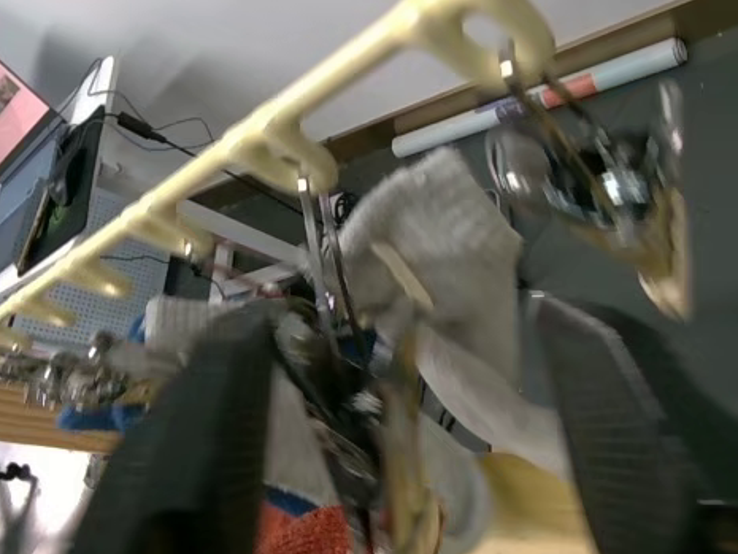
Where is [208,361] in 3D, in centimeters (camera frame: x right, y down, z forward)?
(-2.1, 1.1, 8.2)

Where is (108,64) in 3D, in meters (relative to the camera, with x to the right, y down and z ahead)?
(-0.459, -0.375, 1.056)

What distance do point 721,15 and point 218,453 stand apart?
1150 millimetres

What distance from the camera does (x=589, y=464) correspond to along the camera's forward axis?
83 mm

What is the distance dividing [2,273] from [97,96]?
374 millimetres

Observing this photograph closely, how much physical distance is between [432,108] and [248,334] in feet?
4.059

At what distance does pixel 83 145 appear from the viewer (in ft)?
3.317

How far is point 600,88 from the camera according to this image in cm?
109.8

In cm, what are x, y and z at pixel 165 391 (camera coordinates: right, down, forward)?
(-2.5, 1.4, 7.7)

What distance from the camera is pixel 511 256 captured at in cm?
15.7

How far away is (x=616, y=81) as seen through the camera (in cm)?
108.1

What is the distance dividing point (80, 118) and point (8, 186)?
12.17 inches

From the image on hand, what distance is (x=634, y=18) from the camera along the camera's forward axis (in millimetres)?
1004

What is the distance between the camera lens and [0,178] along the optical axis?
4.186 ft

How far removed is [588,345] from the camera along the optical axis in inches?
3.42

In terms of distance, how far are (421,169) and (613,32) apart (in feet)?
3.449

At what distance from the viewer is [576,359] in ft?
0.295
